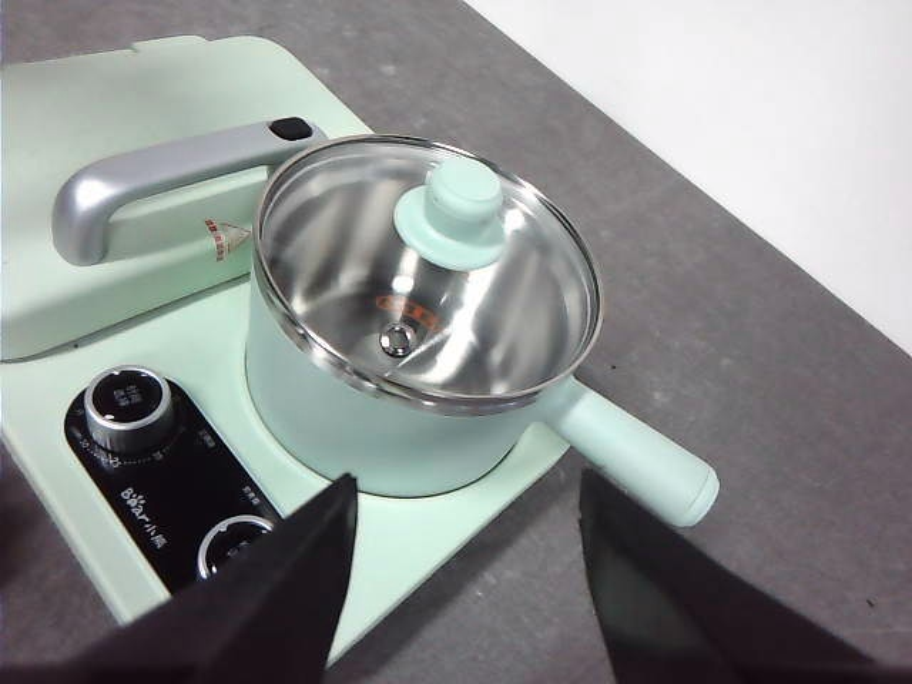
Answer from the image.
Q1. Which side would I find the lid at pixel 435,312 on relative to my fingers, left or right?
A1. Left.

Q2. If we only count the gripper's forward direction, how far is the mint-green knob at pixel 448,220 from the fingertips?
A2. Around 15.5 centimeters.

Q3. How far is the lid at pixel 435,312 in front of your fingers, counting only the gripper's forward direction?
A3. Around 19.8 centimeters.

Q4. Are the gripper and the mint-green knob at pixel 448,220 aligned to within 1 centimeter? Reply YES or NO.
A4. NO.

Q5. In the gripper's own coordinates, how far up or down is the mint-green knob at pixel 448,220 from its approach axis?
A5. Up 2.3 centimeters.

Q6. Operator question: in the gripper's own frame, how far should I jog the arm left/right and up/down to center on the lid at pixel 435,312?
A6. Left 1.6 centimeters, down 3.0 centimeters.

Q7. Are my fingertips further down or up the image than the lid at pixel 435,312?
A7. Down.

